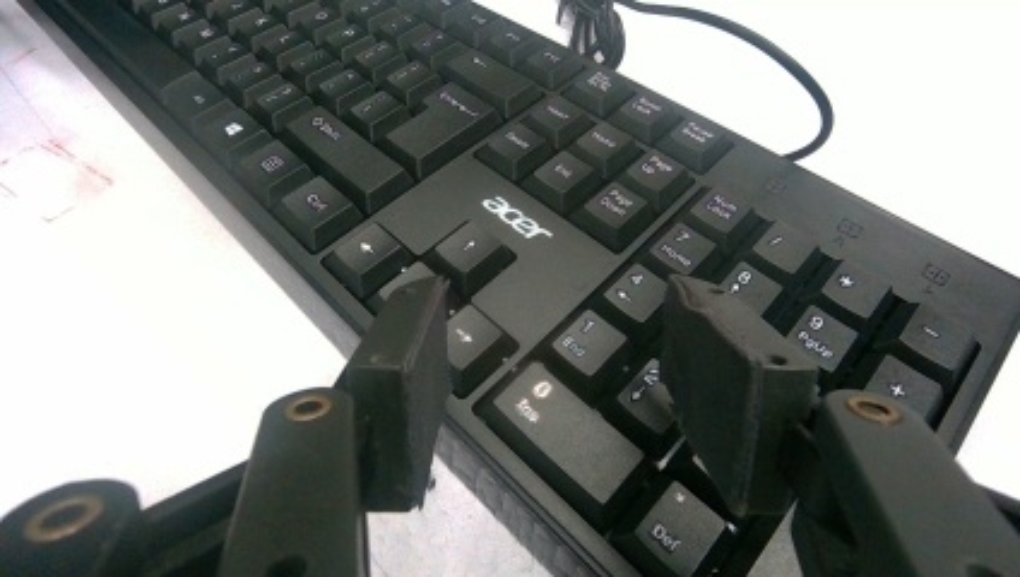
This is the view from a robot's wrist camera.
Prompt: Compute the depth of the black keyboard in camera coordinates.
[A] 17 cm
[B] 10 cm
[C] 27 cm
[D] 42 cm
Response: [A] 17 cm

